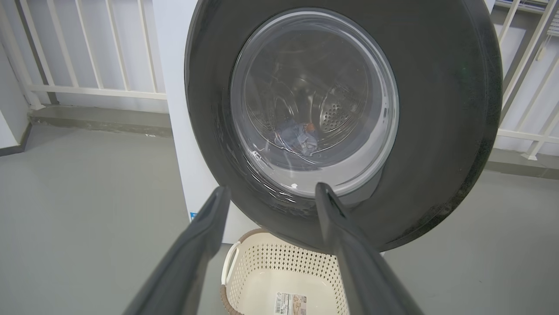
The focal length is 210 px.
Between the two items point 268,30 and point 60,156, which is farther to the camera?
point 60,156

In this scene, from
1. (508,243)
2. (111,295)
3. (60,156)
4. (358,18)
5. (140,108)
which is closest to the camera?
(358,18)

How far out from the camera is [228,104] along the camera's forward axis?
432 millimetres

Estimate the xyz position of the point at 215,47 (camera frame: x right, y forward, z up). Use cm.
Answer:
(-10.8, 36.5, 18.0)

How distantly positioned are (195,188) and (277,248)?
0.269 metres

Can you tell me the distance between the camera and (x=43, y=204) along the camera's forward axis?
2.490 ft

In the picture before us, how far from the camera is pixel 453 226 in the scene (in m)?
0.768

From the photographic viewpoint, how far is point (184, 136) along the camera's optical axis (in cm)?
48.1

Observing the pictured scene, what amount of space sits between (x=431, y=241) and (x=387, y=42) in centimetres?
69.4

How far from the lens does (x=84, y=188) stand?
2.801ft

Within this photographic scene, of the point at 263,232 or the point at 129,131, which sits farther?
the point at 129,131

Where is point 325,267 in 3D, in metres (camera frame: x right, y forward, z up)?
(0.125, 0.561, -0.307)

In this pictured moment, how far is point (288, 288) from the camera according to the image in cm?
55.1

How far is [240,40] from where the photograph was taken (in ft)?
1.229

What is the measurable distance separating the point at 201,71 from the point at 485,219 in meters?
1.130

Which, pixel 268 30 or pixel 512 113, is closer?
pixel 268 30

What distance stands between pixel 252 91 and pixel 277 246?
1.328 ft

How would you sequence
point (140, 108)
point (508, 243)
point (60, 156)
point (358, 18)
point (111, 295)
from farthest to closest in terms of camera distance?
point (140, 108) → point (60, 156) → point (508, 243) → point (111, 295) → point (358, 18)

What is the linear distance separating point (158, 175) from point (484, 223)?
1361mm

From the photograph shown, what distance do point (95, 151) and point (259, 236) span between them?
44.35 inches

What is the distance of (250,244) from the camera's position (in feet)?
1.804

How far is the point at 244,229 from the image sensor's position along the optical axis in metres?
0.603

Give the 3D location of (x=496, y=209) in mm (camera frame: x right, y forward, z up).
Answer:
(931, 861, -243)
